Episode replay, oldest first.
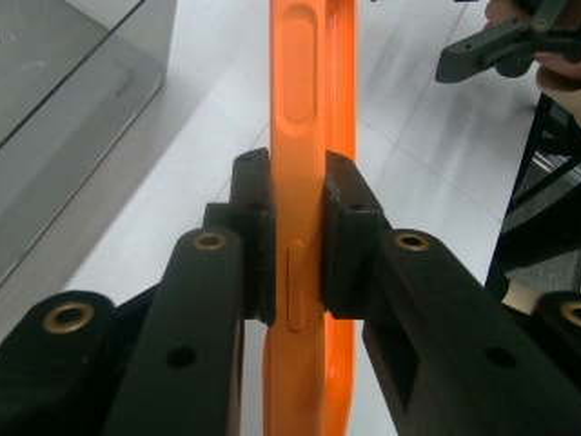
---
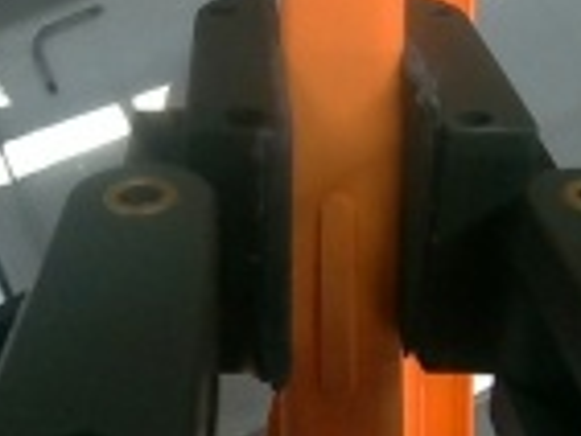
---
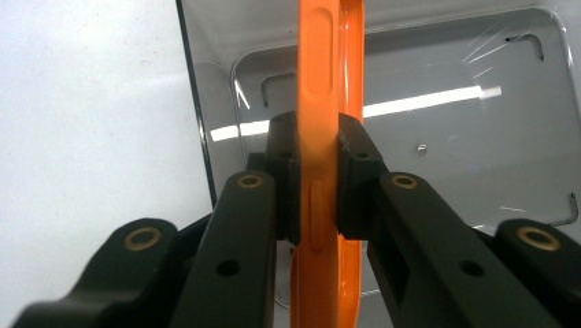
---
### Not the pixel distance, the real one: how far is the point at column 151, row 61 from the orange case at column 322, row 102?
approx 14.3 centimetres

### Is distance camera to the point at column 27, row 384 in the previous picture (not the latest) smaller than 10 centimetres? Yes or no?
yes

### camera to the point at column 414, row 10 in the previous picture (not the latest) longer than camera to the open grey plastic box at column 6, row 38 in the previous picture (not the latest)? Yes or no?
no

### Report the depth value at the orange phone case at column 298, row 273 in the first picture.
The orange phone case at column 298, row 273 in the first picture sits about 9.4 centimetres away.

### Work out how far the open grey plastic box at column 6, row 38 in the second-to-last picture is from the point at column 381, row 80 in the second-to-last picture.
It's about 17.4 centimetres.

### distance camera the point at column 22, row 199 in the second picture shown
About 23.8 centimetres from the camera.

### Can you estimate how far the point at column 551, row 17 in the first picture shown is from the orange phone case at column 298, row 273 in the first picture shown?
About 20.2 centimetres.

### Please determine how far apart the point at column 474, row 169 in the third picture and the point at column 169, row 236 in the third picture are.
Estimated: 19.4 centimetres.

